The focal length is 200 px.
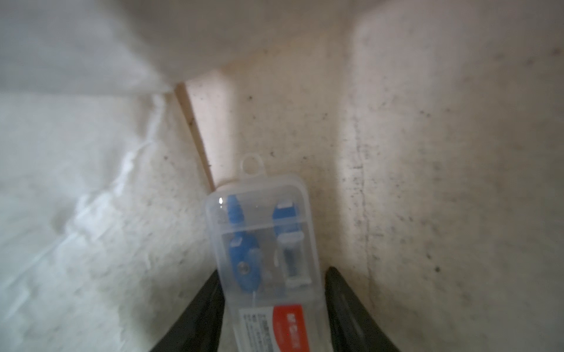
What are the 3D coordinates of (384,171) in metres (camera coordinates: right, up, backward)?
(0.046, 0.001, -0.084)

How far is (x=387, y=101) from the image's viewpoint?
81 millimetres

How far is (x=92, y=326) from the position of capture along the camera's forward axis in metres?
0.073

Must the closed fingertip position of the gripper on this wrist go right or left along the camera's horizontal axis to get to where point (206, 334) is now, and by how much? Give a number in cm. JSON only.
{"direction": "left", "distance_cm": 2.7}

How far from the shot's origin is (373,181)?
8.5 centimetres

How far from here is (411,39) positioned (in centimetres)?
7.7

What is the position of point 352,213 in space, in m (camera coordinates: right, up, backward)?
(0.034, -0.017, -0.088)

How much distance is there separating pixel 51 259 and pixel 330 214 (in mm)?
102

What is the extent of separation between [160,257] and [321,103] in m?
0.092

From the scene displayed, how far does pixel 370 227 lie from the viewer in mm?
88

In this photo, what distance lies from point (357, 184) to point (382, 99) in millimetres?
34

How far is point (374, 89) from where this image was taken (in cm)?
8.1

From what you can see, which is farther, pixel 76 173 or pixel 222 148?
pixel 222 148

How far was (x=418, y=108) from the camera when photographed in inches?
3.14

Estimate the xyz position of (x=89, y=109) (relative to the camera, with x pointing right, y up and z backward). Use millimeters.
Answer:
(-64, 20, -67)

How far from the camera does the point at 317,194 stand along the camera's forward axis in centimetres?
8.8

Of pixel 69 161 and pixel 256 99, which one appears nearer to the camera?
pixel 69 161

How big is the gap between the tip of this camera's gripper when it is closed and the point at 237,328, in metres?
0.024

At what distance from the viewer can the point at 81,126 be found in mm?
65

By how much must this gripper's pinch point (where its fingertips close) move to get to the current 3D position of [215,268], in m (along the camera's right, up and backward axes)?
(-0.031, 0.006, -0.003)

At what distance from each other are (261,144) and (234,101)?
2.1 cm

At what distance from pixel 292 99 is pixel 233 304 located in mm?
87

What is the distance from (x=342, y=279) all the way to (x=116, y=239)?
0.299ft
